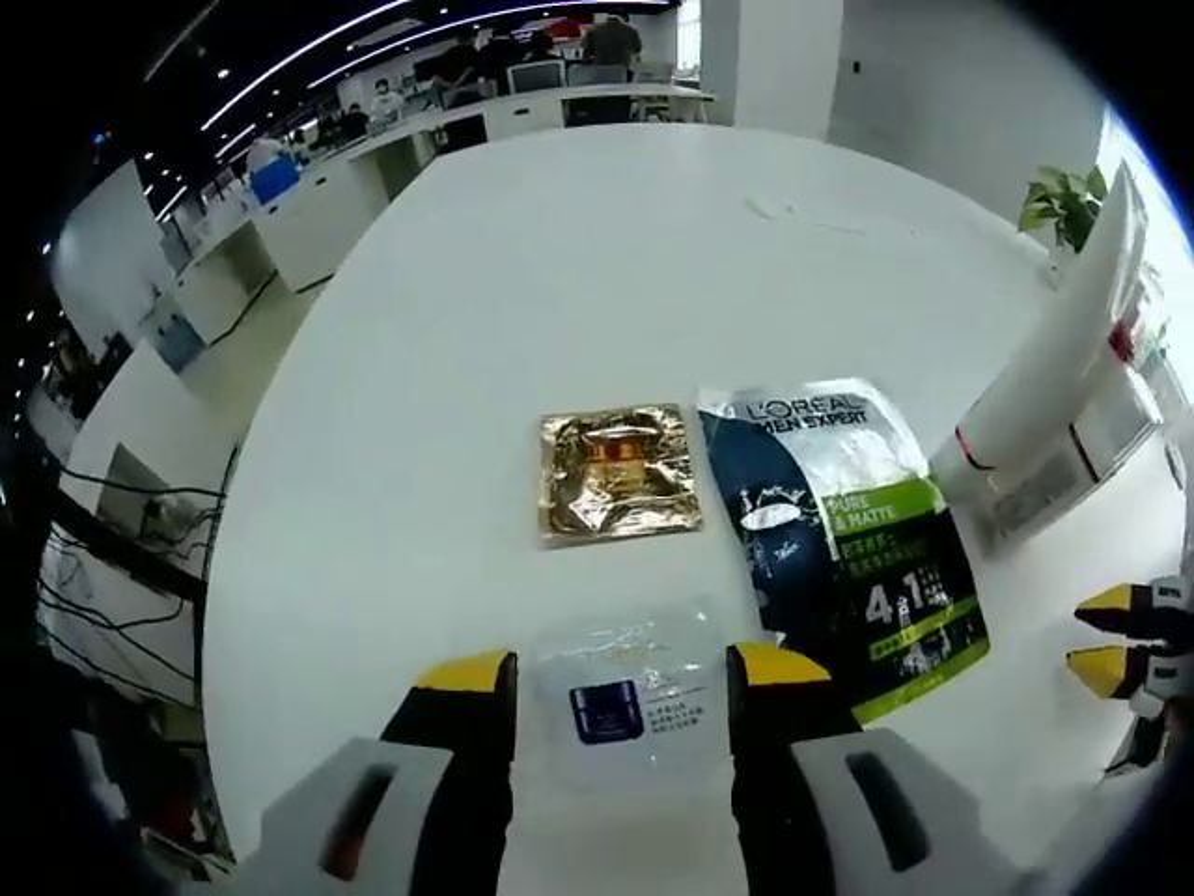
Is the width of the gold foil sachet seen at x=618, y=473 above 4 inches?
No.
What's the distance from my viewpoint to the gold foil sachet seen at x=618, y=473, in inches?
6.4 inches.
Depth of the white round table seen at x=560, y=264 from the viewer, in inches?
9.9 inches.
